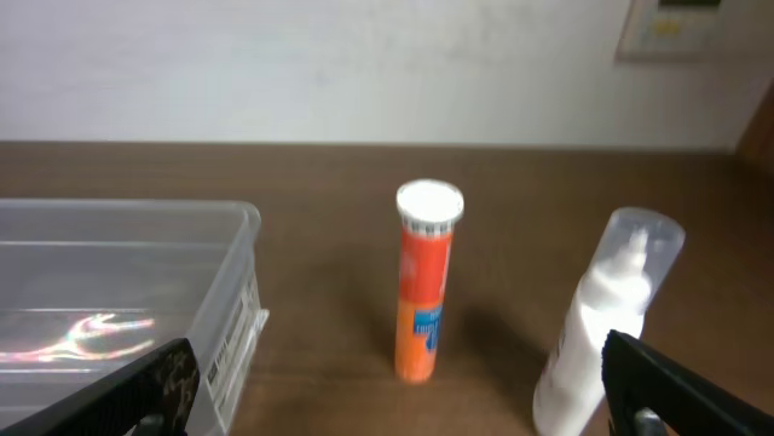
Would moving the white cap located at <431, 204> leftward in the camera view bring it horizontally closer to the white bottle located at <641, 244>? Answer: No
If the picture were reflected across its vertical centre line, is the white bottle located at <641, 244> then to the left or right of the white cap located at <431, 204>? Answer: Left
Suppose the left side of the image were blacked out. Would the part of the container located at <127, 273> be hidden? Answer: Yes
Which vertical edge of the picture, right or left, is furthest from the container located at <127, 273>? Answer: Right
